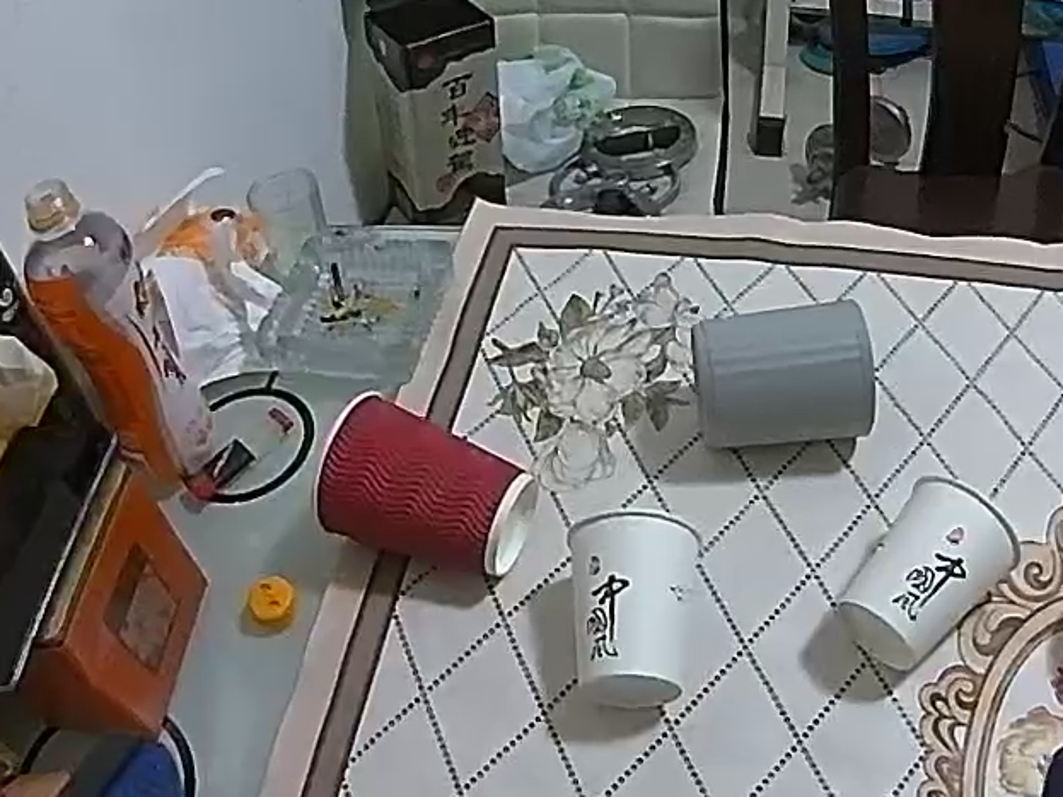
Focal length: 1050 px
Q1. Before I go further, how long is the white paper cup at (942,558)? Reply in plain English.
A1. The longest side of the white paper cup at (942,558) is approximately 10.2 cm.

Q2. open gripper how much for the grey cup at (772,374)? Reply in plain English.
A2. Side to side, the width of the grey cup at (772,374) is about 10.6 cm.

